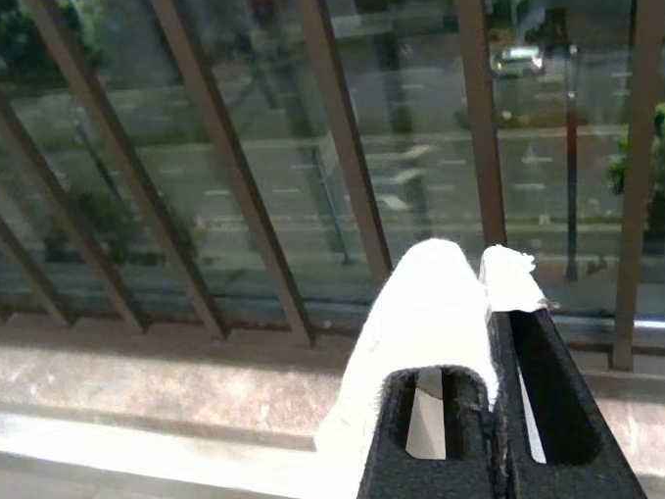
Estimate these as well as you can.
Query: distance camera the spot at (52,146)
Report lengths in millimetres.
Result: 762 mm
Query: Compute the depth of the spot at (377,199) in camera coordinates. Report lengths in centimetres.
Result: 66.0 cm
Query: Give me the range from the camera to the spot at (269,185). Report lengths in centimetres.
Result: 69.7 cm
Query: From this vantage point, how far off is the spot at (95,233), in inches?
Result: 33.4 in
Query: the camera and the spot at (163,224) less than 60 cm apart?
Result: No
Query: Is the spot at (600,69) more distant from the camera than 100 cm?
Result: No
